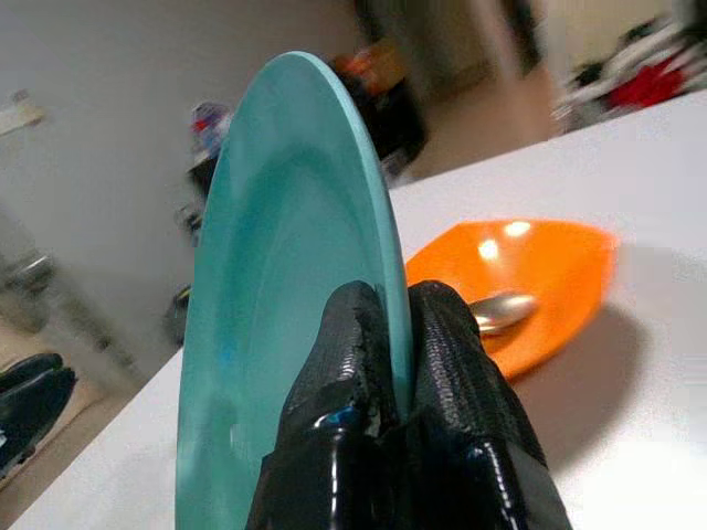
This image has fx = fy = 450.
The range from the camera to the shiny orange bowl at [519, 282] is 14 in.
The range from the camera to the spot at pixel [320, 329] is 3 in.
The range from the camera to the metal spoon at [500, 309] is 13 in.
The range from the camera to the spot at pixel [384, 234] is 3 in.
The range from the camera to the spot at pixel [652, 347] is 11 in.
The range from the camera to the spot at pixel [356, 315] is 3 in.
